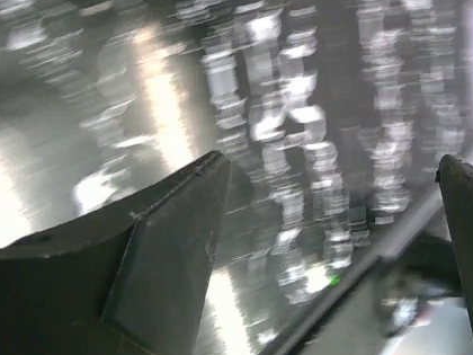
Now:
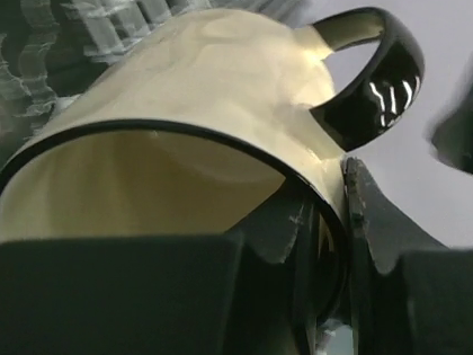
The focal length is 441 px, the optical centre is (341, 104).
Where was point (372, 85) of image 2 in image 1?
moved
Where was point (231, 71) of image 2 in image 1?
out of view
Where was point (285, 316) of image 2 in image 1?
on the gripper
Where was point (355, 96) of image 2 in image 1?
moved
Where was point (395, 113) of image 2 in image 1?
moved
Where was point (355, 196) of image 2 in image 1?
on the gripper
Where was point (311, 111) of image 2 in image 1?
moved
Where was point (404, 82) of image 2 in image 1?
moved
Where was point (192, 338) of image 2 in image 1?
on the gripper
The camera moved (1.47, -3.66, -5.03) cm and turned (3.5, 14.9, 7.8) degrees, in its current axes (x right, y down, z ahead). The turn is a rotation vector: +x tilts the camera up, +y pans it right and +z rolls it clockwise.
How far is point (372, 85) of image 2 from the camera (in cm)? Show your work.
Match in image 1: it moved, so can't triangulate
Depth by eye ~ 10.7 cm
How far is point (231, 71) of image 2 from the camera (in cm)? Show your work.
Match in image 1: out of view, so can't triangulate
Depth by eye ~ 11.1 cm
